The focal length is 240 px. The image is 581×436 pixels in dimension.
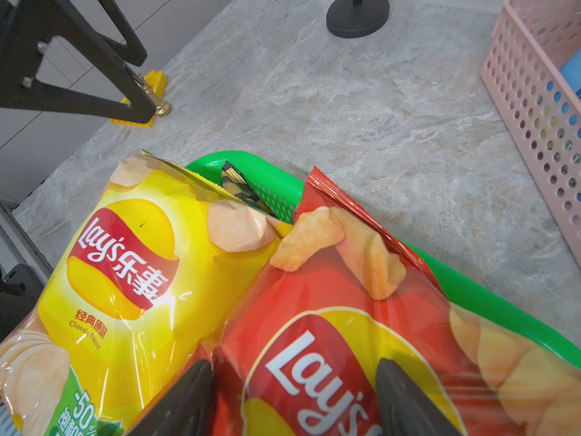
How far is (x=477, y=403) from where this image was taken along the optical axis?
0.08m

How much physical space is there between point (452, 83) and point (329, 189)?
0.35 meters

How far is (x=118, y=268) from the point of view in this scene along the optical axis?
0.470 ft

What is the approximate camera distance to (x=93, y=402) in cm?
12.5

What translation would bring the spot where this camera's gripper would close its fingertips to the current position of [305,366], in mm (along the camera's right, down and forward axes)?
(3, -6, -8)

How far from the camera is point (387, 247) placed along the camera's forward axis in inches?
4.85

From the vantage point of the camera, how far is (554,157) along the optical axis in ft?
0.80

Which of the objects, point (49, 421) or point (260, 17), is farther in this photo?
point (260, 17)

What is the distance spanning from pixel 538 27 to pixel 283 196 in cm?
38.9

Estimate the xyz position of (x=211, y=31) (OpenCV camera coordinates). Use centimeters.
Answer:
(-18.3, -39.8, 58.5)

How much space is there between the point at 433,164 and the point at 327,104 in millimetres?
183

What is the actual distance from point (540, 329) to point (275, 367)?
0.17m

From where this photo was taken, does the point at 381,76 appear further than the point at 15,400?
Yes

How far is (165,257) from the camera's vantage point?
0.14 m

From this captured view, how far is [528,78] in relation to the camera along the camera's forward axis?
10.72 inches

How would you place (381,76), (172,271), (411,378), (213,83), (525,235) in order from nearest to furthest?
1. (411,378)
2. (172,271)
3. (525,235)
4. (381,76)
5. (213,83)

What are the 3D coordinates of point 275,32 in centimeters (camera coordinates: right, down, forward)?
(-3.1, -35.6, 52.3)

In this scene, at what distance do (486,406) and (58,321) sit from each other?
0.723ft

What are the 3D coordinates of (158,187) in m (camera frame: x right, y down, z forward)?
(-0.084, -0.017, 0.157)

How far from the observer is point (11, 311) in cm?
29.2

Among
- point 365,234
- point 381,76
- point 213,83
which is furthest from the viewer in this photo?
point 213,83

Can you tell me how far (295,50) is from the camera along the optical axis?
18.91 inches

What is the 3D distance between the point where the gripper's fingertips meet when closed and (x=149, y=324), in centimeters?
8.9

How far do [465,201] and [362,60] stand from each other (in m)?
0.28

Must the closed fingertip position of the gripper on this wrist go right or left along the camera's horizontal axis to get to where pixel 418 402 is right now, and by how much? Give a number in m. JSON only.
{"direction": "right", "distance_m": 0.034}

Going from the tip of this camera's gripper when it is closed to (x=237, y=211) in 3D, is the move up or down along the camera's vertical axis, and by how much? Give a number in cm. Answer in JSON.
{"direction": "up", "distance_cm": 5.9}
